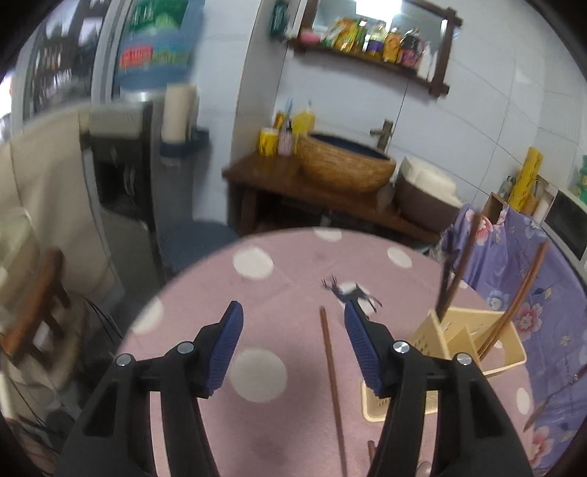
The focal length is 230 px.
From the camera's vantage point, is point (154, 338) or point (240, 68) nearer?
point (154, 338)

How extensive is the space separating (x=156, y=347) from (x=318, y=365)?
0.207 m

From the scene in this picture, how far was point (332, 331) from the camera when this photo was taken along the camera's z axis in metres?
0.304

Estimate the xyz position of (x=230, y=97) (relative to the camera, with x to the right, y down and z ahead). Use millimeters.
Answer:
(-215, -508, 621)

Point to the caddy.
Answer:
(477, 341)

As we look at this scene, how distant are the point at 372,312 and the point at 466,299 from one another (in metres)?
0.293

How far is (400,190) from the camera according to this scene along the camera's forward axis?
2.215ft

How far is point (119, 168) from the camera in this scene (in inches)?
21.65

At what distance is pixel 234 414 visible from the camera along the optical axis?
0.611ft

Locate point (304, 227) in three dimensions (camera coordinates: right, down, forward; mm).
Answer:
(46, -86, 1008)

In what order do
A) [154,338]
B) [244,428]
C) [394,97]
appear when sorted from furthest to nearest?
[394,97], [154,338], [244,428]

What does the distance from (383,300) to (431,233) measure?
1.485 feet

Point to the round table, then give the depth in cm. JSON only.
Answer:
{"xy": [257, 294], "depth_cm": 33.2}

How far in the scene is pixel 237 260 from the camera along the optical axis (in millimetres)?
379

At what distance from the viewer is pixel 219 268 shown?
35.5 centimetres

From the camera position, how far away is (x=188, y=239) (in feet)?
2.575

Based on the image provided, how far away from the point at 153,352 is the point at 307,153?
2.286 feet

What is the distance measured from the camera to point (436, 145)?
88.2cm

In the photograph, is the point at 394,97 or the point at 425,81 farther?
the point at 394,97
